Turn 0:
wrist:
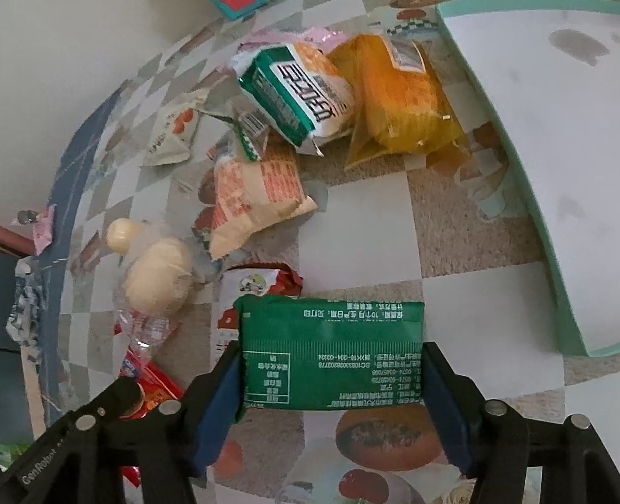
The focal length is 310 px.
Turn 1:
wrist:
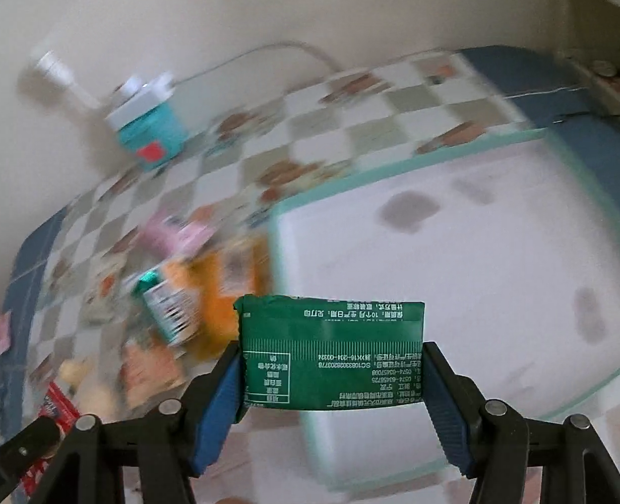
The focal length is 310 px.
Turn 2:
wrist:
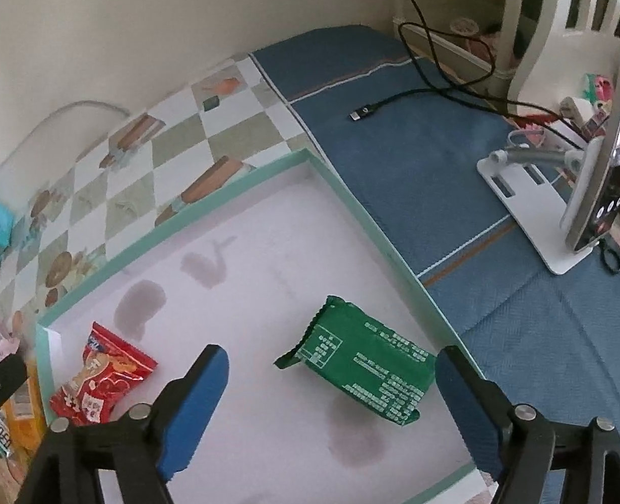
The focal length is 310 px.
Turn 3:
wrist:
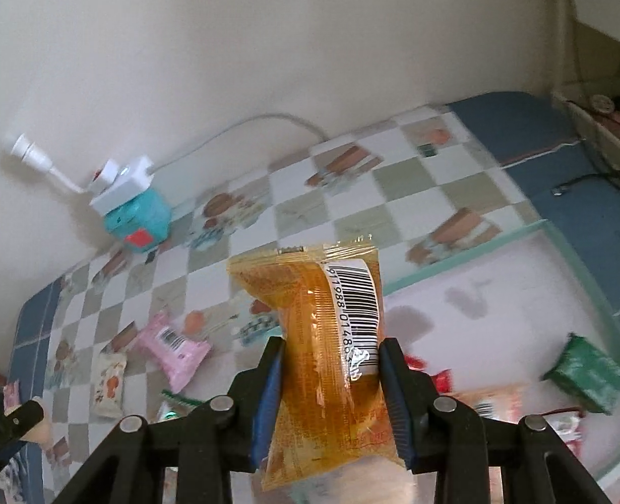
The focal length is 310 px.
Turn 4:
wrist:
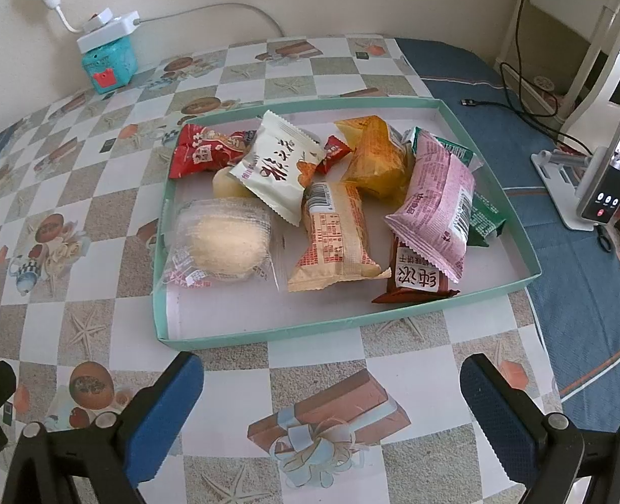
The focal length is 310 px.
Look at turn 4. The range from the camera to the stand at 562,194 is 275 millimeters.
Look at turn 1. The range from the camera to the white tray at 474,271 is 213 millimeters.
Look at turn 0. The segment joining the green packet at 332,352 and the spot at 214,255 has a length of 99 millimeters.
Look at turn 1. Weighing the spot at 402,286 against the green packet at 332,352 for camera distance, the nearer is the green packet at 332,352.
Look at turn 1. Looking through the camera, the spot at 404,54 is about 420 millimeters away.
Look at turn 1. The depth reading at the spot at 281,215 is 277 millimeters.
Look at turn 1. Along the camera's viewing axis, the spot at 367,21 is 373 millimeters out.
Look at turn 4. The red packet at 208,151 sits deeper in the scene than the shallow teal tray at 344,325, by 50 millimeters.
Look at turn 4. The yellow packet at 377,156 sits 224 millimeters from the camera.
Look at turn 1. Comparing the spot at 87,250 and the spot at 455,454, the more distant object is the spot at 87,250.
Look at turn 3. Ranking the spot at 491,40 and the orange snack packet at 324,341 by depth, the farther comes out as the spot at 491,40.
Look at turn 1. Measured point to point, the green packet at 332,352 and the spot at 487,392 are 138 millimeters apart.
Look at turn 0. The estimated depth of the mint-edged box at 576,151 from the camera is 116 millimeters.
